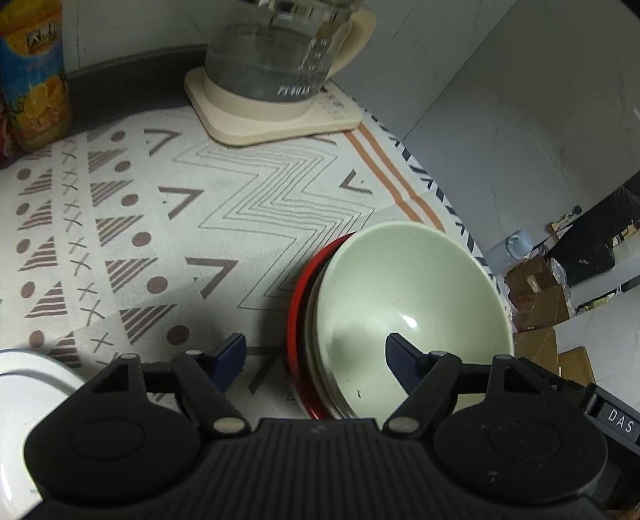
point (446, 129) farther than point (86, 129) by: 62.3 centimeters
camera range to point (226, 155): 29.5 centimeters
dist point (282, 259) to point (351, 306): 8.7 centimeters
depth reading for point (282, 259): 26.8 centimeters
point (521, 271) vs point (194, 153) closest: Point (194, 153)
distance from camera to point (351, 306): 21.0 centimeters
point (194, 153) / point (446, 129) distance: 88.1 centimeters
